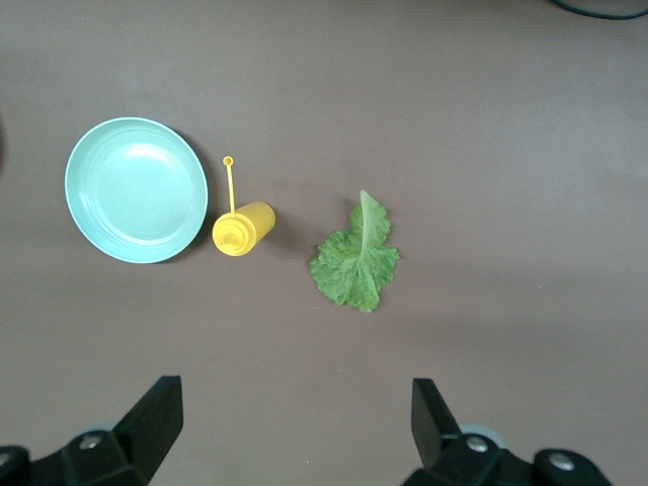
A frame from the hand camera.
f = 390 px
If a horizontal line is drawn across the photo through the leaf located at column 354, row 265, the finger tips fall below it.
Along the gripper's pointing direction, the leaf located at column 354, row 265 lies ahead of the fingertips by 38.4 centimeters.
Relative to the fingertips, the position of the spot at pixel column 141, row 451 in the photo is lower.
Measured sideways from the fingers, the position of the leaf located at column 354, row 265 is 5.4 centimeters right.
